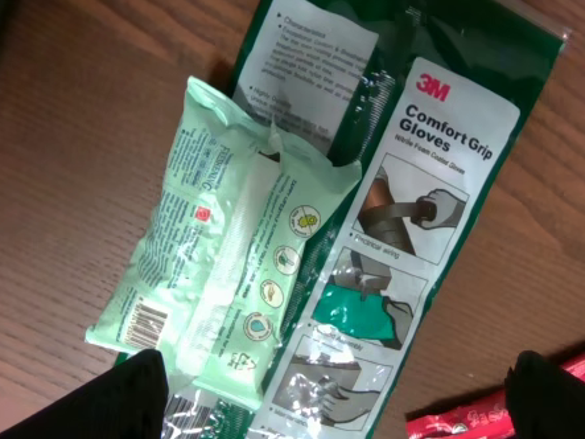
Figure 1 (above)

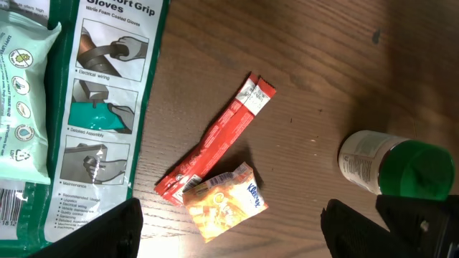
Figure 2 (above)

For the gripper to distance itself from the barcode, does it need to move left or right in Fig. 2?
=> Right
